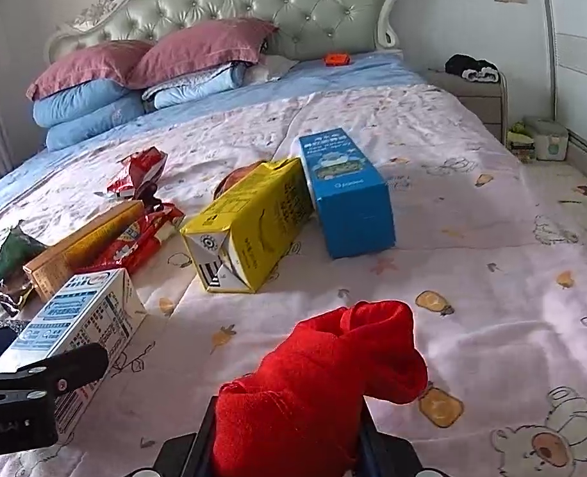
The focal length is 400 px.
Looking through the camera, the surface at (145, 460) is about fourteen centimetres away.
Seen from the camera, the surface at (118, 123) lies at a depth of one hundred fifty-eight centimetres.
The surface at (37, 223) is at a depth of fifty-four centimetres.
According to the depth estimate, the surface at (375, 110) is sixty-three centimetres from the camera.
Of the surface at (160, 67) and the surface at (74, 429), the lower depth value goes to the surface at (74, 429).
